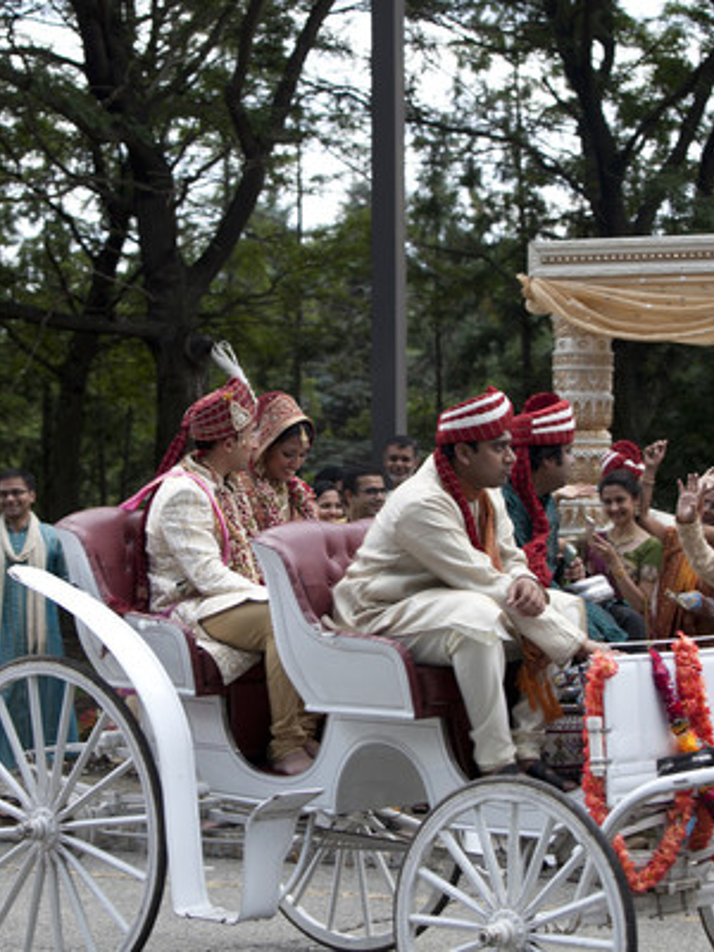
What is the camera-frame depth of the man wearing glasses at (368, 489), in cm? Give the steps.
Opposite edges: (365, 462), (365, 520)
Actual size across the view ≈ 31.7 cm
Size in the image = 520 - 462 = 58 px
Focal length ≈ 1810 px
Distance = focal length * actual size / size in the image = 1810 * 31.7 / 58 = 989.3 cm
